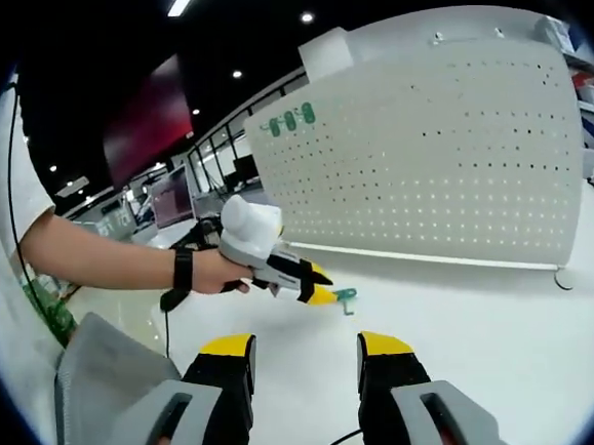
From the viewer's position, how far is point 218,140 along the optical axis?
5247mm

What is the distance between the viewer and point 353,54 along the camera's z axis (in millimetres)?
2021

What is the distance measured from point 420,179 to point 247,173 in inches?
113.47

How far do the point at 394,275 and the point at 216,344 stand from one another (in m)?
0.34

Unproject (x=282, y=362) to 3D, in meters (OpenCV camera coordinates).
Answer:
(-0.022, 0.191, 0.252)

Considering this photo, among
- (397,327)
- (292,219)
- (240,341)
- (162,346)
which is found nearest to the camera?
(240,341)

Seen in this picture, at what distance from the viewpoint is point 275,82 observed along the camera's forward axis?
11.860 ft

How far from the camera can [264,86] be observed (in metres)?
3.80

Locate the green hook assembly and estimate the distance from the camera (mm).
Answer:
(345, 298), 337 mm

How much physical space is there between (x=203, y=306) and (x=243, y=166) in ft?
9.04

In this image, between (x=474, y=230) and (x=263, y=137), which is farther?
(x=263, y=137)

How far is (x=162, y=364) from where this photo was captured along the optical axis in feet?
0.88

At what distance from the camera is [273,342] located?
0.958 feet

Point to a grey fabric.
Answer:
(108, 380)

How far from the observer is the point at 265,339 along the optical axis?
0.30m

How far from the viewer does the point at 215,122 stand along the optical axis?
16.401 feet

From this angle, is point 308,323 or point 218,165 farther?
point 218,165

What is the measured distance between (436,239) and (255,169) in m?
2.92

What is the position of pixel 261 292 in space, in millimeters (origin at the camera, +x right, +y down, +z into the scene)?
(-76, 147, 435)
